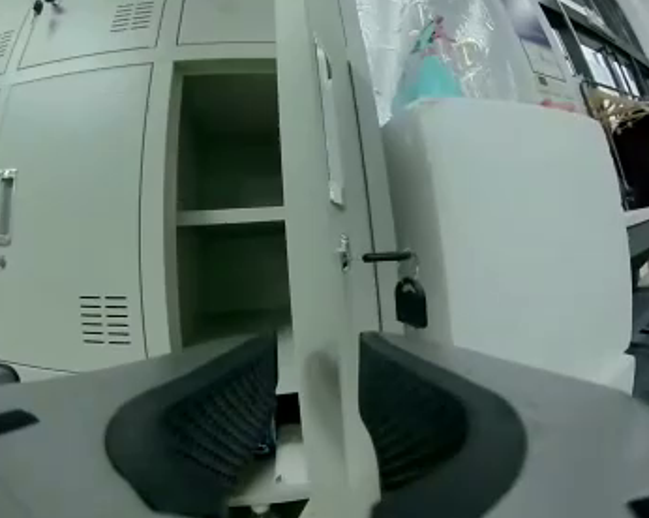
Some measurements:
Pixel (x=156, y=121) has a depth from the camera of 30.8 centimeters.
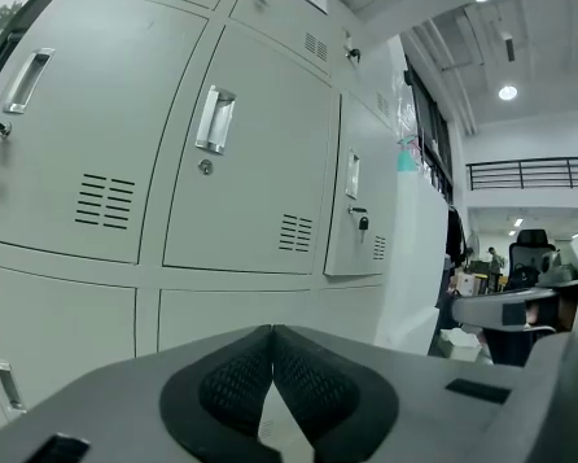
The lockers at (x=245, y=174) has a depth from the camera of 28.9 centimeters.
